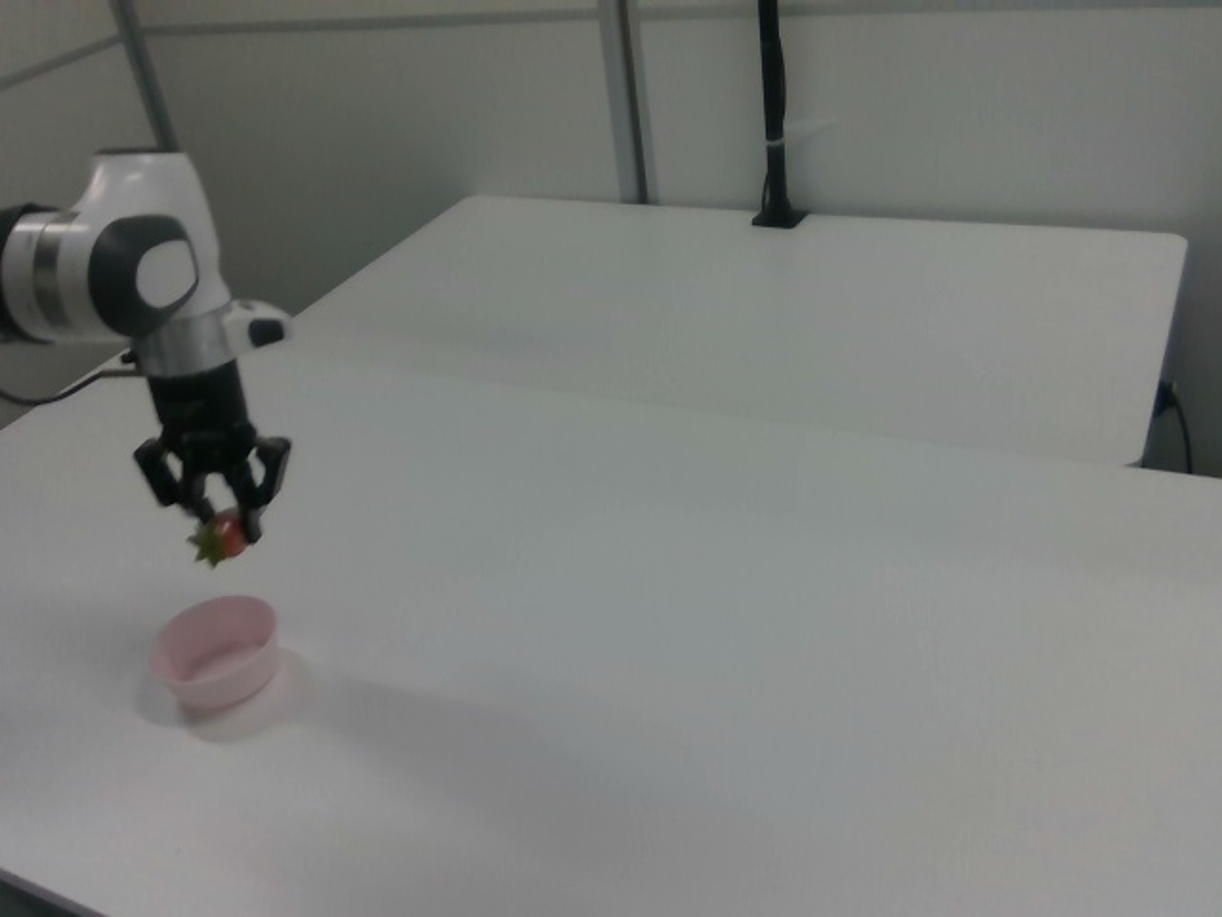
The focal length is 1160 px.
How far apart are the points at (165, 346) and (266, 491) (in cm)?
15.9
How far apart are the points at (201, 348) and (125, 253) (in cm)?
13.4
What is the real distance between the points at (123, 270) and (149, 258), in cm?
2.4
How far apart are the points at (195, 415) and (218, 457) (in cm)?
5.0
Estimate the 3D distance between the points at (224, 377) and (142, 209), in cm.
16.6
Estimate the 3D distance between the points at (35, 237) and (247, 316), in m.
0.185
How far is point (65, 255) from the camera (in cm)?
82.5
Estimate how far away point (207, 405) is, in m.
0.978
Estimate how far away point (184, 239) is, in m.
0.889
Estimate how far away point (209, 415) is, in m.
0.982
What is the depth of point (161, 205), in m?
0.889
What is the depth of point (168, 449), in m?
1.023
